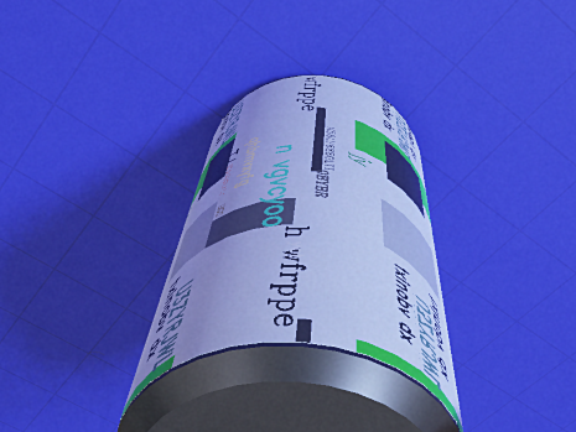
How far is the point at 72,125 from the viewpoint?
0.24m

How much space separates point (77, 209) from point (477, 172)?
0.13 meters

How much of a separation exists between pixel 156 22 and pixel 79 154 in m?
0.05

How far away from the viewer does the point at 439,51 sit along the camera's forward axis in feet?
0.71

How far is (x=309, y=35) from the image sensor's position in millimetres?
216

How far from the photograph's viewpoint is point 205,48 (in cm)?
22.0

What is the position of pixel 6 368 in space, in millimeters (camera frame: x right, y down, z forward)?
(-107, 59, 296)

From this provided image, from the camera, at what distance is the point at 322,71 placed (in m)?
0.22

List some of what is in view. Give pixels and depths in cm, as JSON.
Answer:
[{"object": "can", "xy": [299, 337], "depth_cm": 12.4}]

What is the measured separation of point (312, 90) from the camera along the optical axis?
208mm

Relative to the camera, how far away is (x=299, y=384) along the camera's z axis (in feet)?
0.40

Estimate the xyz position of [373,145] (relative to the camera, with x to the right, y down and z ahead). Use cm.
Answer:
(2.2, -1.8, 18.9)

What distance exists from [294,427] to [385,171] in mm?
76

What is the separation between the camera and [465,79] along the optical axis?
0.22 metres
